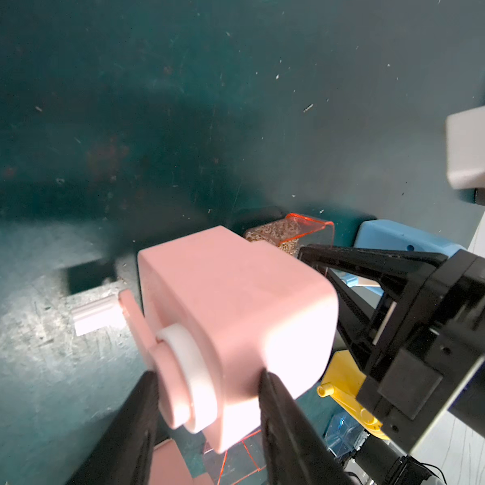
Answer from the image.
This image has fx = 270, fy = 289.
the pink sharpener at (239, 314) observed depth: 0.087m
in-plane offset from the tool axis to the pink sharpener at (239, 314): 0.009m to the right / 0.028m up
